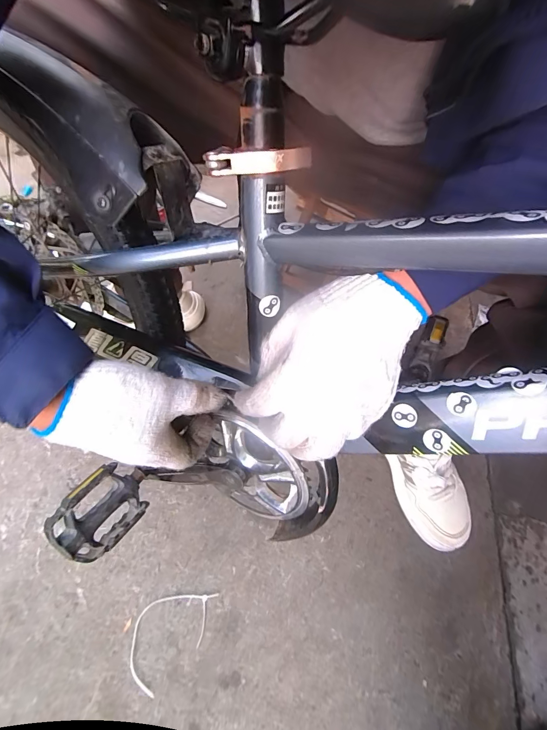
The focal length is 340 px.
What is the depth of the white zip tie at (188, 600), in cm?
54.1
